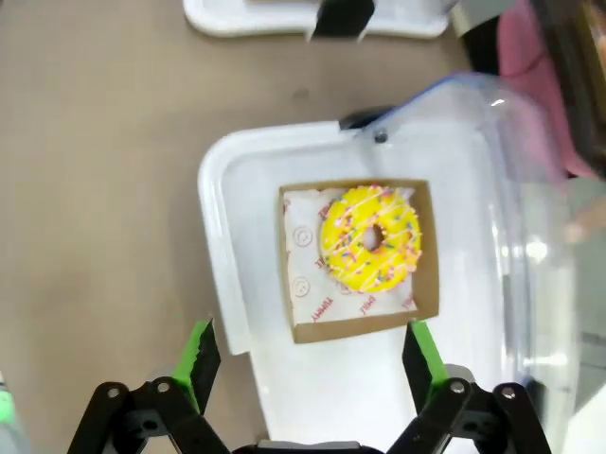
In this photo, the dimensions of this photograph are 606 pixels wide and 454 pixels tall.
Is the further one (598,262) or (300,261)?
(598,262)

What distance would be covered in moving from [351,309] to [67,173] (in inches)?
11.50

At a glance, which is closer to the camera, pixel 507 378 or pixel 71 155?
pixel 71 155

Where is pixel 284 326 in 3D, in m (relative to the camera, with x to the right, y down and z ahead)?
(-0.017, 0.081, 0.294)

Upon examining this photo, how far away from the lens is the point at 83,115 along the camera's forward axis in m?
0.260

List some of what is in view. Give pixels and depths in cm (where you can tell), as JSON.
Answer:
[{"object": "yellow donut", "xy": [371, 237]}, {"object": "brown cardboard box", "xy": [426, 274], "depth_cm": 31.0}, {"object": "white paper liner", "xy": [308, 274], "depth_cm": 30.1}]

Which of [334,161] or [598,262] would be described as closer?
[334,161]

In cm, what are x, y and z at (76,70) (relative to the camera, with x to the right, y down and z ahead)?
(-22.5, -16.3, 25.8)

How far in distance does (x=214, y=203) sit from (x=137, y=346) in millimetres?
145

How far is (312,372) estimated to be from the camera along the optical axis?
29.9 centimetres

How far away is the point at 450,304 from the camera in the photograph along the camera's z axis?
341 millimetres

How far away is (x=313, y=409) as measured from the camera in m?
0.299

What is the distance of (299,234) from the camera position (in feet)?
0.981

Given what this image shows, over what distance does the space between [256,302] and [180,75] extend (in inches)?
8.73

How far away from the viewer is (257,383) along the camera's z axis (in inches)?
11.51

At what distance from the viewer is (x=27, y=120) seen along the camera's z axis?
244 millimetres

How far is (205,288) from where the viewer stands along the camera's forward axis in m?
0.285

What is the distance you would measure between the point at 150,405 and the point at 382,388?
28.4cm
